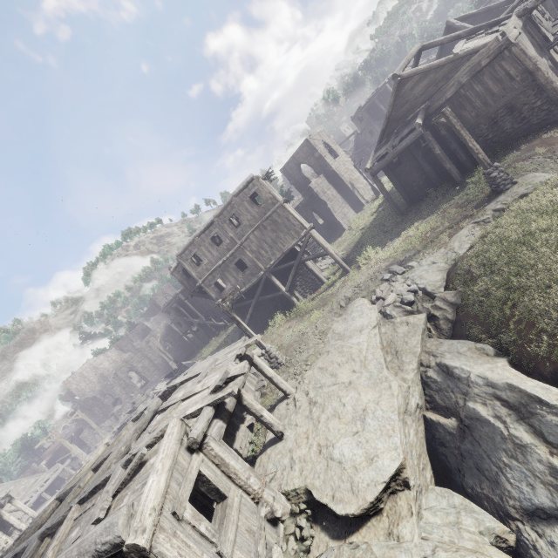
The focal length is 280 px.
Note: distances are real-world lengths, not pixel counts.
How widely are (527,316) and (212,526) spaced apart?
29.8ft

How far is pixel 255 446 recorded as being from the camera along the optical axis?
10.6 m

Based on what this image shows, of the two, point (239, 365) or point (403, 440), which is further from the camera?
point (239, 365)

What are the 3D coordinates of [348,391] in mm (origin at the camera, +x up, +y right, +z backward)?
(-3728, 2288, -9211)

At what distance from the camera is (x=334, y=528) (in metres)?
6.30

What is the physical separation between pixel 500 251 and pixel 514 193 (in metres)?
5.37

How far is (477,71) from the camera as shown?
1595cm

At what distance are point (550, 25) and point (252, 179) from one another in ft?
84.7

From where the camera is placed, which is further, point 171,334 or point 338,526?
point 171,334

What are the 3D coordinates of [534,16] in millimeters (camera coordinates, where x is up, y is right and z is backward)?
(18432, 17881, -19562)

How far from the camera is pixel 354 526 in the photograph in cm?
606

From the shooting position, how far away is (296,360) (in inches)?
545

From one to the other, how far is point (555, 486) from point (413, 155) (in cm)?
2047

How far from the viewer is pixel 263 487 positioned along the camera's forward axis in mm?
6922

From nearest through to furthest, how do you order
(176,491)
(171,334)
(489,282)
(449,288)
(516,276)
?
(176,491)
(516,276)
(489,282)
(449,288)
(171,334)

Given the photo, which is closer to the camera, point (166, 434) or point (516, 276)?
point (166, 434)

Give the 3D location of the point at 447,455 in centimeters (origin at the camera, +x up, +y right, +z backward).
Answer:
(-485, 464, -767)

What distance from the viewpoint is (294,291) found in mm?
24219

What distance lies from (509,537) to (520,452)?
1.67 meters

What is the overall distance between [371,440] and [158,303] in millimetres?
75928

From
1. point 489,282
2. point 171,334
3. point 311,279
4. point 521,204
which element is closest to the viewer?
point 489,282

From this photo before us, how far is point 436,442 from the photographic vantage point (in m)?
8.06

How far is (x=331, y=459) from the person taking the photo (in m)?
7.24
